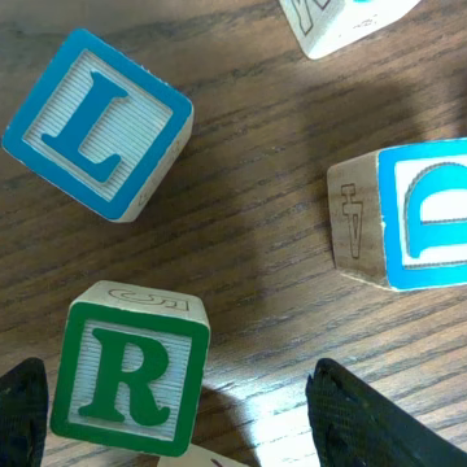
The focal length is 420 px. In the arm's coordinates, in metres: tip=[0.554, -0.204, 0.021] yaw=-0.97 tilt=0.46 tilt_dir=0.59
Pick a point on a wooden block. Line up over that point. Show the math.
Wooden block: at (97, 134)
Where the gripper would land: (170, 382)
Gap right in the picture ≈ -0.016 m
Gap up in the picture ≈ 0.053 m
Picture right, in the arm's axes = (cos(yaw), sin(yaw)) = (cos(-0.97), sin(-0.97)) = (0.565, -0.825)
Picture up, in the arm's axes = (-sin(yaw), cos(yaw)) = (0.825, 0.565)
Move = gap right × picture right + gap up × picture up = -0.016 × (0.565, -0.825) + 0.053 × (0.825, 0.565) = (0.035, 0.043) m
New position = tip + move = (0.554, -0.204) + (0.035, 0.043) = (0.589, -0.161) m
Distance to move = √(0.035² + 0.043²) = 0.055 m
Lined up already (within 0.02 m)? 0.055 ≥ 0.02, so no
